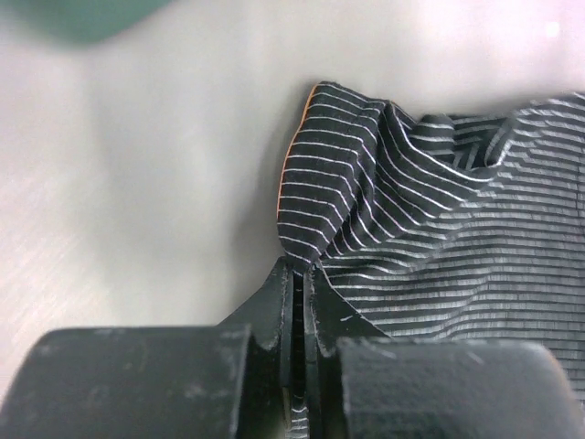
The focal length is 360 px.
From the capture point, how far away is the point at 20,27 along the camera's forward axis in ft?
0.39

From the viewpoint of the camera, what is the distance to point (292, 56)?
0.15m

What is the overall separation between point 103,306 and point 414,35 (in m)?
0.18

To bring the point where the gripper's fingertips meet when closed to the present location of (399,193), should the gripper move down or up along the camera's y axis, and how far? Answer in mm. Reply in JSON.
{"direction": "up", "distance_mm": 31}

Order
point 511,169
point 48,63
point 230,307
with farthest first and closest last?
1. point 511,169
2. point 230,307
3. point 48,63

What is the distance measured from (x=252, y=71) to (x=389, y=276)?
0.355 ft

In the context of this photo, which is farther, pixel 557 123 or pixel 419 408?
pixel 557 123

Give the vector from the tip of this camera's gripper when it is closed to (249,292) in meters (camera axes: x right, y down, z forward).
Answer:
(-0.022, 0.013, 0.008)

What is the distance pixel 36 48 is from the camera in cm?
11.9

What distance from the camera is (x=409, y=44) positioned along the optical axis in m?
0.17

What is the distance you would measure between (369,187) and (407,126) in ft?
0.11

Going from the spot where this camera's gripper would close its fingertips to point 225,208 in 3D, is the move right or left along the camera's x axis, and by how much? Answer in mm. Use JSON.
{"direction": "left", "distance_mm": 31}

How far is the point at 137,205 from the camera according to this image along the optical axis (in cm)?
13.7

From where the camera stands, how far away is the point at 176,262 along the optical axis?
5.71 inches

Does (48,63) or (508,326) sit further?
(508,326)

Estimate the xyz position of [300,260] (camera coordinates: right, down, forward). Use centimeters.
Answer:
(0.1, 1.6, 14.0)

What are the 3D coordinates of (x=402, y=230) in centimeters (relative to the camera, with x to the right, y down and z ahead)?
(4.9, 0.5, 16.6)

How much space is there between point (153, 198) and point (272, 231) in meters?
0.05

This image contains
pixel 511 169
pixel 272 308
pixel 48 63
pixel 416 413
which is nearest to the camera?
pixel 416 413

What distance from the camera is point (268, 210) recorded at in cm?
15.5

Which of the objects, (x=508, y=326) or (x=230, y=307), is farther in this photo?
(x=508, y=326)

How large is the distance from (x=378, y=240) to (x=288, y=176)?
0.05 meters

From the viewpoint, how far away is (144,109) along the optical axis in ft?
0.44

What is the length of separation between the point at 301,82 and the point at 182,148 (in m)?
0.06

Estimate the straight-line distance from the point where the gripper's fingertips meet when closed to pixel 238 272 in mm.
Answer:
27

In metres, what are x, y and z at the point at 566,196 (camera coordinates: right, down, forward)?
(0.148, -0.013, 0.194)

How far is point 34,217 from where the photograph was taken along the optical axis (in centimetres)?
12.6
